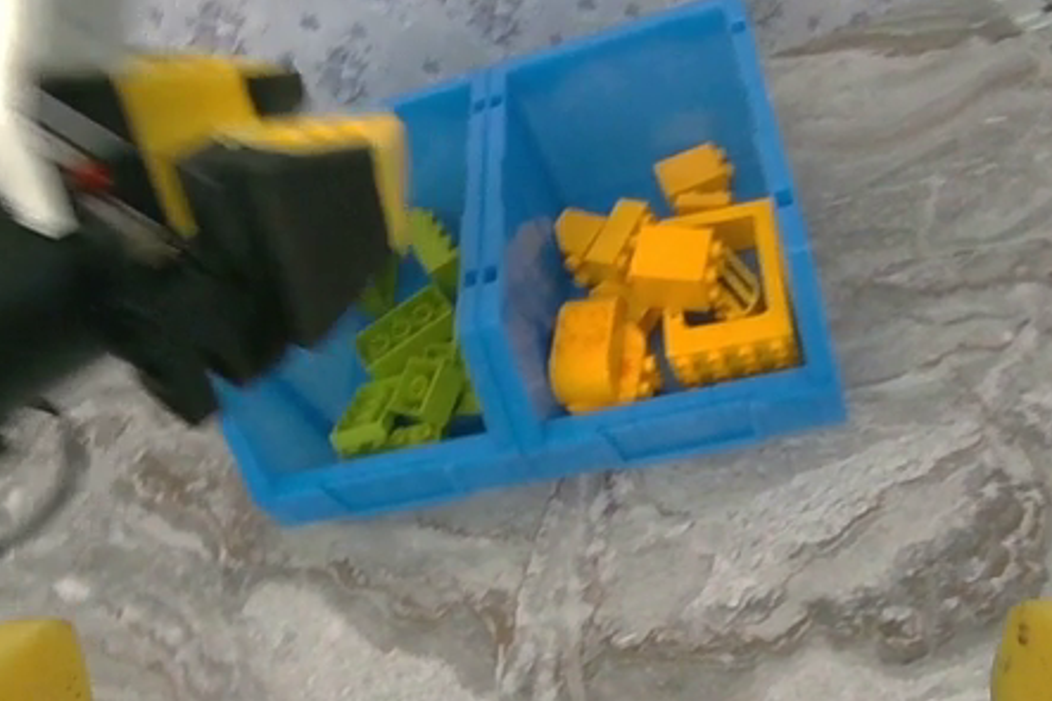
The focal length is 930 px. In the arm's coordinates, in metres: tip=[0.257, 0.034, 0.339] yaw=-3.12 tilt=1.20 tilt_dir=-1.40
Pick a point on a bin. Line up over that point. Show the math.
Bin: at (552, 447)
Going straight down, the gripper lands: below the picture
Offset right in the picture ≈ -0.093 m
Offset up in the picture ≈ 0.212 m
Picture right, in the arm's axes = (cos(yaw), sin(yaw)) = (cos(-3.12), sin(-3.12)) = (-1.000, -0.022)
Picture up, in the arm's axes = (-sin(yaw), cos(yaw)) = (0.022, -1.000)
Move = offset right × picture right + offset up × picture up = -0.093 × (-1.000, -0.022) + 0.212 × (0.022, -1.000) = (0.098, -0.210) m
New position = tip + move = (0.257, 0.034) + (0.098, -0.210) = (0.355, -0.176) m
Distance to move = √(0.098² + (-0.210)²) = 0.232 m
Lined up to begin with (within 0.02 m)? 0.232 ≥ 0.02, so no
